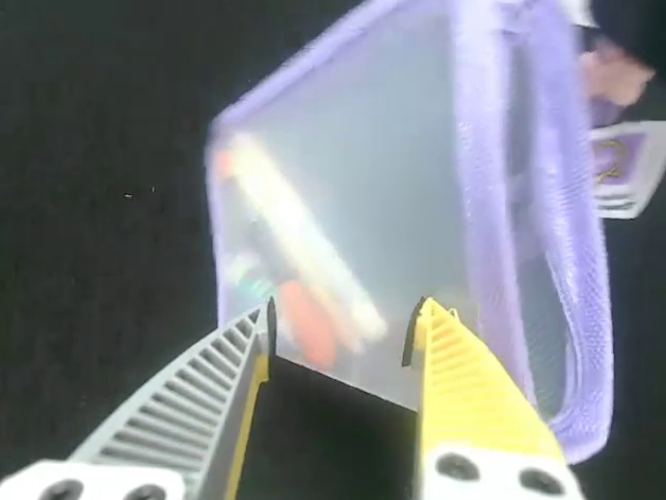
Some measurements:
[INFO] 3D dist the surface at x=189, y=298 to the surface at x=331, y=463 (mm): 131
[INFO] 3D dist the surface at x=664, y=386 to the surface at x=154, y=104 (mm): 432
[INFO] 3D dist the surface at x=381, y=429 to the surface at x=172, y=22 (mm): 342
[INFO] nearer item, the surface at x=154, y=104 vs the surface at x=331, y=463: surface at x=331, y=463
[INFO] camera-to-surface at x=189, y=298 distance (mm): 302
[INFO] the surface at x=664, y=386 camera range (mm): 367
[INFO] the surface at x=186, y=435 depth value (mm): 88
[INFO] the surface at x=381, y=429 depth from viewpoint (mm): 302
